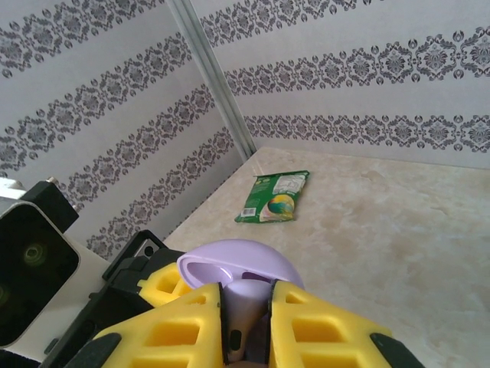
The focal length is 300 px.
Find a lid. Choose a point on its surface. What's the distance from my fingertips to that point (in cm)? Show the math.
Where the fingertips would meet: at (247, 301), depth ≈ 9.3 cm
Lid: at (225, 261), depth ≈ 9.9 cm
Forward = object depth − fingertip depth = 9.9 − 9.3 = 0.6 cm
Right of the fingertips ≈ -0.7 cm
Down from the fingertips ≈ -1.1 cm
Total distance = √(forward² + right² + down²) = √(0.6² + (-0.7)² + (-1.1)²) = 1.4 cm
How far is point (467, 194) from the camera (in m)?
0.489
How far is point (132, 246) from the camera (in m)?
0.174
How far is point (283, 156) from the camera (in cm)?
81.4
